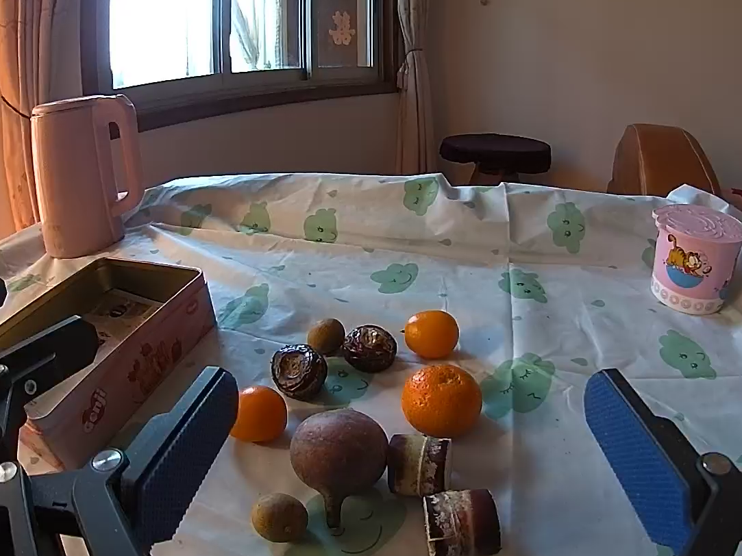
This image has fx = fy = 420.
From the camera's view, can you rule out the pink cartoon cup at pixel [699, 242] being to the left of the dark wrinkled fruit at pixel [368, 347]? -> Yes
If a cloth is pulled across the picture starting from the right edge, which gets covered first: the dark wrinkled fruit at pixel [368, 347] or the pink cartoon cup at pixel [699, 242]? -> The pink cartoon cup
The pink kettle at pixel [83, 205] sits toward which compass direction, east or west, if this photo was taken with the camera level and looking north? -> West
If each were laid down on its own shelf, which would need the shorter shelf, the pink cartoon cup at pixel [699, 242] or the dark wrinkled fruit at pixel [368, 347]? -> The dark wrinkled fruit
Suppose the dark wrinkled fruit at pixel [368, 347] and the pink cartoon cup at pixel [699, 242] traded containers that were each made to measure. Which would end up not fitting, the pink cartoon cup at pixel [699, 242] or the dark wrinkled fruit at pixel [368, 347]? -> The pink cartoon cup
